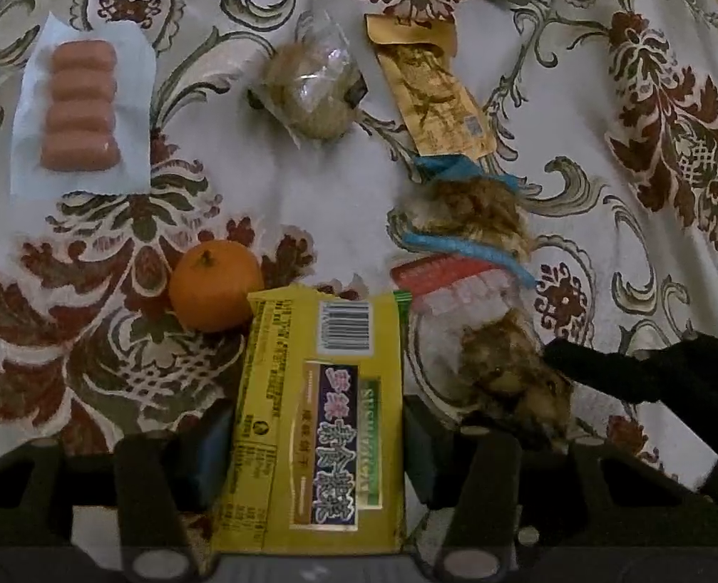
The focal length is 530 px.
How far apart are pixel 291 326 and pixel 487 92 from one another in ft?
0.82

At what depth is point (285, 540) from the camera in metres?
0.12

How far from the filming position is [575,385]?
242 mm

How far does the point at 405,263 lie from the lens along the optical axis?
243 millimetres

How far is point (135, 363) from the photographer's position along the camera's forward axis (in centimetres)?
18.3

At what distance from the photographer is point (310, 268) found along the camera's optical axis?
0.759ft

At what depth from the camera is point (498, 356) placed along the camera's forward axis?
219 millimetres

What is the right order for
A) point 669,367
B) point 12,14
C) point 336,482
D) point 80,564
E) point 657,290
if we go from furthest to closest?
point 657,290, point 12,14, point 669,367, point 336,482, point 80,564

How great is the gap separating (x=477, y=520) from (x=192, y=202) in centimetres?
19.1

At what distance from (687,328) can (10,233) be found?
14.47 inches

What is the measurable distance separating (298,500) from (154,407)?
0.07 meters

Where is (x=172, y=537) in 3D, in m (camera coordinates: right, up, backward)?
(-0.025, -0.034, -0.064)

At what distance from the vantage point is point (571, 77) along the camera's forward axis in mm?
357

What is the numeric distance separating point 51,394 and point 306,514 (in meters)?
0.10

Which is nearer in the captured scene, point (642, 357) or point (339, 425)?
point (339, 425)

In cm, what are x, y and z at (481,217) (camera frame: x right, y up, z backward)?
(6.4, 3.8, -26.6)

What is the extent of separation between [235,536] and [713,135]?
39.5 centimetres

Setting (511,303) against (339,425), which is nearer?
(339,425)

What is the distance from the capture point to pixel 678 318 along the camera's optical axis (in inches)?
11.37

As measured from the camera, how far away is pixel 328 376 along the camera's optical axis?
153mm

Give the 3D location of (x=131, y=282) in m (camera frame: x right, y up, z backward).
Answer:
(-0.089, 0.003, -0.195)

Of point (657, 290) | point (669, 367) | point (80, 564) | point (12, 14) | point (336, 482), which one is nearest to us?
point (80, 564)

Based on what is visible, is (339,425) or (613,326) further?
(613,326)
